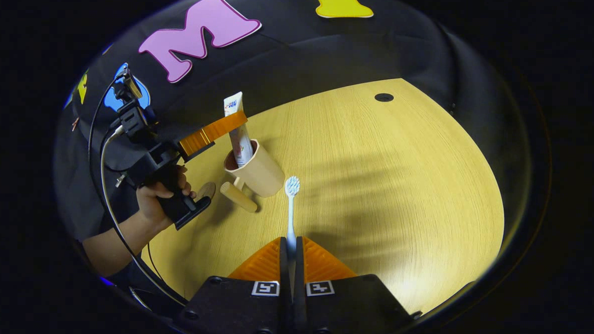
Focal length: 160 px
<question>Depth check: which is nearer the camera, the surface at (x=245, y=64) or the beige cup at (x=259, y=170)?</question>
<answer>The beige cup at (x=259, y=170) is nearer.</answer>
<question>What's the range from the camera to the round brown coaster at (x=205, y=189)?</question>
<answer>About 41.1 cm from the camera.</answer>
<question>What is the Euclidean distance between the surface at (x=271, y=262) and the beige cup at (x=259, y=170)?</question>
<answer>It comes to 18.2 cm.</answer>
